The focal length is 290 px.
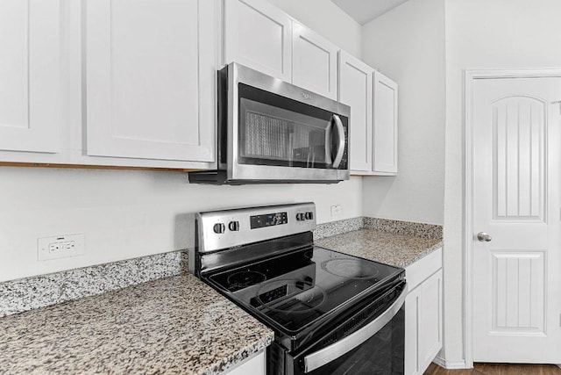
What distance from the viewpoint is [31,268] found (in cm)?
99

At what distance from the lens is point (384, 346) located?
1.29 m

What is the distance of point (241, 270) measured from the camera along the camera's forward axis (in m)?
1.42

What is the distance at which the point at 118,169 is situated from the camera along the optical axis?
46.0 inches

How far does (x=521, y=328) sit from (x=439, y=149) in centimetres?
141

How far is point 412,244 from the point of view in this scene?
77.3 inches

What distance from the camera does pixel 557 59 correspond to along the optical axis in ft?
6.57

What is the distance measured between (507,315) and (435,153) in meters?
1.28

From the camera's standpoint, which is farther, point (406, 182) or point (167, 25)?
point (406, 182)

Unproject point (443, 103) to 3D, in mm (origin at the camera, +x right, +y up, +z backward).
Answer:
(1176, 608, -2119)

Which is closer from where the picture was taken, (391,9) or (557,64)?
(557,64)

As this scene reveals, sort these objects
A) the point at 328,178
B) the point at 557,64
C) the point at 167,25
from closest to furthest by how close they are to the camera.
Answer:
the point at 167,25
the point at 328,178
the point at 557,64

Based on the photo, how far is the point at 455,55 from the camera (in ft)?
6.94

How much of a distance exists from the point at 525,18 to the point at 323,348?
253 cm

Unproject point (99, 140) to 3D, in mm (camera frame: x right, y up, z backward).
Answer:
(-524, 137, -848)

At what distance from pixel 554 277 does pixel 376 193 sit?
132 cm

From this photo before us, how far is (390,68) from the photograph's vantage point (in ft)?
7.84

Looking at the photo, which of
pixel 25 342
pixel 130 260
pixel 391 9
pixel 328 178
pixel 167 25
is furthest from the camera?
pixel 391 9

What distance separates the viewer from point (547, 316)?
2.07 meters

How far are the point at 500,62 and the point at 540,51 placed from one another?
246 millimetres

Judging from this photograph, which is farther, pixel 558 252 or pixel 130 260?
pixel 558 252

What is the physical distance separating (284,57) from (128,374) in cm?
131

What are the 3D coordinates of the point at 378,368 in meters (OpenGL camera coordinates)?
(0.42, -0.77, -1.25)
